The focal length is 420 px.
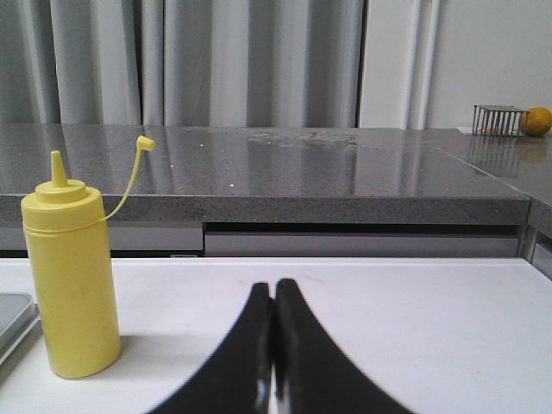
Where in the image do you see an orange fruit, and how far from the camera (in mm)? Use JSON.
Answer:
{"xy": [536, 121], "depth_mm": 1039}

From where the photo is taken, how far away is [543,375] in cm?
39.0

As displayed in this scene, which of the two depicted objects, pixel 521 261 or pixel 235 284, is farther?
pixel 521 261

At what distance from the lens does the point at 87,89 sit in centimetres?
116.4

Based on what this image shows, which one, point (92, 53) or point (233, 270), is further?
point (92, 53)

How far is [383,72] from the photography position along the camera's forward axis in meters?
1.145

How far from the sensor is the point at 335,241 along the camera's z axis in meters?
0.620

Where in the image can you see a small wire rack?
(496, 119)

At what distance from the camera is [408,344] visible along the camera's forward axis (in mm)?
431

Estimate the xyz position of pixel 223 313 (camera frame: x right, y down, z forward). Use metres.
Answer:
(-0.056, 0.132, 0.481)

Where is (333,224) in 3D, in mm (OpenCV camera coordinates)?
(89, 41, 631)

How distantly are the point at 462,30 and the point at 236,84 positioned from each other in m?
0.606

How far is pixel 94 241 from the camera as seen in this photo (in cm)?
34.3

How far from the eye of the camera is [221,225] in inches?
24.52

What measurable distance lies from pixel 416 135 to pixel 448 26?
1.016ft

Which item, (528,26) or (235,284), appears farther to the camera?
(528,26)

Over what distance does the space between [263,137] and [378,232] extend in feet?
1.556

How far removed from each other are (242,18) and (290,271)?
2.548ft

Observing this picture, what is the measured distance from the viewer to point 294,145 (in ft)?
3.060
